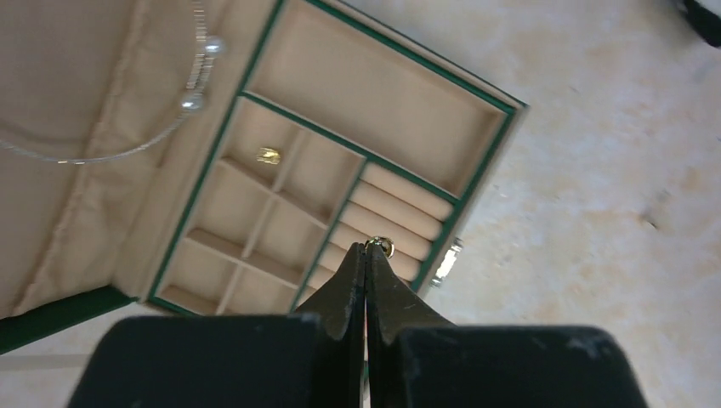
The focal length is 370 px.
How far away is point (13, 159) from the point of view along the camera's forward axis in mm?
148

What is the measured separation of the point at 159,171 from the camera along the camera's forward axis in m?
0.221

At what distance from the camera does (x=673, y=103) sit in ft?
0.950

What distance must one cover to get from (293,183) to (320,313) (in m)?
0.173

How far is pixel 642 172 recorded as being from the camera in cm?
29.9

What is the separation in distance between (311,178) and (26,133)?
0.142 metres

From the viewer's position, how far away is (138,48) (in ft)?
0.557

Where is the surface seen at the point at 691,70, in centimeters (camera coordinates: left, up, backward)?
(-25.6, 10.5, -28.6)

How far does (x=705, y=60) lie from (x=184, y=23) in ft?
1.221

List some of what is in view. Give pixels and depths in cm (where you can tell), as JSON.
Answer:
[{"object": "tiny gold earring", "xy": [383, 246]}, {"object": "thin silvery hoop", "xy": [86, 160]}, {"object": "open dark green jewelry box", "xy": [489, 174], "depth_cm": 23.3}]

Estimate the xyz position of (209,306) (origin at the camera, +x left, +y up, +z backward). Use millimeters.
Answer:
(109, -71, -253)

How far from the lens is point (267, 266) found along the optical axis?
9.58 inches

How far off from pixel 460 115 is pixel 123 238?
0.228 metres

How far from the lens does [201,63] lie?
0.200 metres

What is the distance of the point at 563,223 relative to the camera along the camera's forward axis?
0.304m

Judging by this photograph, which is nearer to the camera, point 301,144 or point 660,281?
point 301,144

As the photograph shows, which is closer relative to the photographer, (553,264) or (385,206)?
(385,206)

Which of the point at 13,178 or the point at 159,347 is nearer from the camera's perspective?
the point at 159,347
